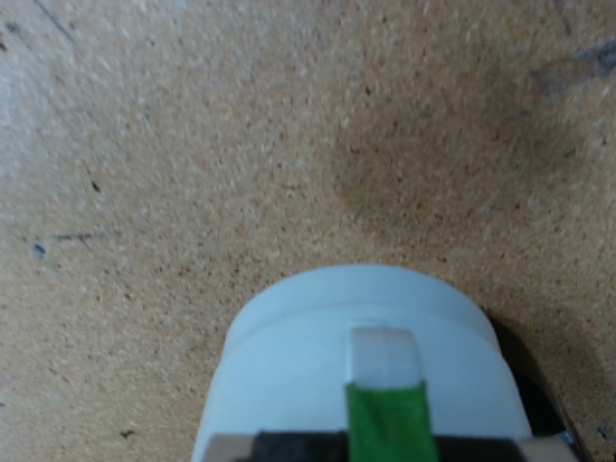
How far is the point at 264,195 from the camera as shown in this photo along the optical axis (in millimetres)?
231

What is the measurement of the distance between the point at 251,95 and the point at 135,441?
0.678 feet

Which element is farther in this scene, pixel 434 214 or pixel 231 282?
pixel 231 282

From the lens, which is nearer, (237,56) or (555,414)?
(237,56)

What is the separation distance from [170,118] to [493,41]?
0.115 metres

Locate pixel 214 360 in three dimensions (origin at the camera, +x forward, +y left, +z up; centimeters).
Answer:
(28.1, 4.9, -6.2)

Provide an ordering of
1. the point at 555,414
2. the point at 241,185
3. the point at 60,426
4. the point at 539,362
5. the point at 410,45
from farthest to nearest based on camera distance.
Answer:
the point at 60,426 > the point at 539,362 > the point at 555,414 > the point at 241,185 > the point at 410,45

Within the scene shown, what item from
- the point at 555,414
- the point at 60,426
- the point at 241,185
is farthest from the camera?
the point at 60,426

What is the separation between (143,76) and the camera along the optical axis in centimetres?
20.7

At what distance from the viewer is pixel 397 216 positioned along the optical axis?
0.234 meters

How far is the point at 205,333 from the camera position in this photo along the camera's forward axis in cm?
27.2

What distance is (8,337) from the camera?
0.912ft

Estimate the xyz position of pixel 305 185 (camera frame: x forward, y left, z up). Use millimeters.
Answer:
(228, 5, 17)

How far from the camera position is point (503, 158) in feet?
0.718

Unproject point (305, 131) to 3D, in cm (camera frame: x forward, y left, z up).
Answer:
(21.5, 0.5, 3.6)

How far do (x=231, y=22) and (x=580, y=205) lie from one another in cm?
14.6

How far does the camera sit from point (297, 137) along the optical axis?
0.217 metres

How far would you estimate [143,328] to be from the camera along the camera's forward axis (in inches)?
10.68

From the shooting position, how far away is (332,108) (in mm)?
210

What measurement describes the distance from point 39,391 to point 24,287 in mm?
68

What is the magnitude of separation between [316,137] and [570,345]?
0.499ft

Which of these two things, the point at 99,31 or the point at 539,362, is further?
the point at 539,362

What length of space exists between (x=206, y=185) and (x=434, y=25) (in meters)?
0.101
